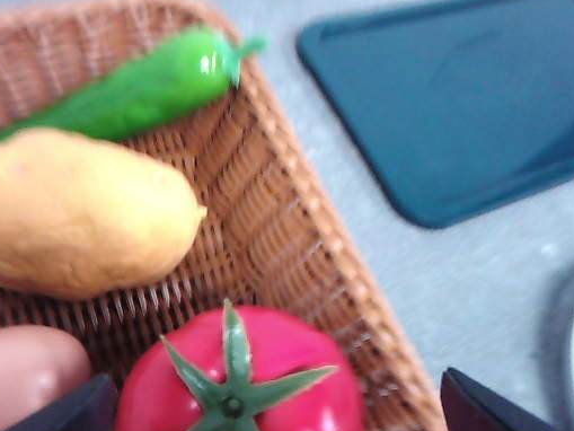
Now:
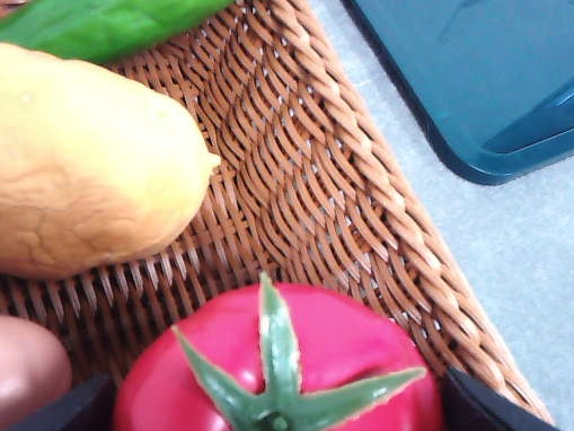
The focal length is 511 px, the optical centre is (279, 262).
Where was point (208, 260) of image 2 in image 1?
[198, 287]
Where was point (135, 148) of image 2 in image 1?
[143, 204]
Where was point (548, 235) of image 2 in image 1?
[481, 271]
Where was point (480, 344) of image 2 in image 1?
[394, 350]
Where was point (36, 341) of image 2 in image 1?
[64, 345]
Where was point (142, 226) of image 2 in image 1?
[147, 260]
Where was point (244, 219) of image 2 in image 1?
[228, 255]
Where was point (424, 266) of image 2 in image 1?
[356, 293]
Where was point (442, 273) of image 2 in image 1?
[370, 298]
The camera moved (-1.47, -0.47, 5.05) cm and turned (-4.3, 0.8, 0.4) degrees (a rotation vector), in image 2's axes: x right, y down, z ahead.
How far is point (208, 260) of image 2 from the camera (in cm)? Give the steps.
Match in image 1: (198, 287)
Lens distortion: small
With the camera's turn undone = (198, 287) rotated by (4.3, -0.8, -0.4) degrees = (191, 249)
Shift in x = 191 - 208 = -17 px
Pixels from centre = 191 - 279 = -88 px
Depth = (focal length × move right - pixels from centre × move ahead) / shift = (511 × (-1.47) - (-88) × 5.05) / (-17) = (-751.17 - (-444.4)) / (-17) = -306.77 / (-17) = 18.0 cm
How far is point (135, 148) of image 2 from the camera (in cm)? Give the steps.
Match in image 1: (143, 204)
Lens distortion: small
With the camera's turn undone = (143, 204) rotated by (4.3, -0.8, -0.4) degrees = (133, 165)
Shift in y = 165 - 148 = 17 px
Pixels from centre = 165 - 262 = -97 px
Depth = (focal length × move down - pixels from centre × move ahead) / shift = (511 × (-0.47) - (-97) × 5.05) / 17 = (-240.17 - (-489.85)) / 17 = 249.68 / 17 = 14.7 cm
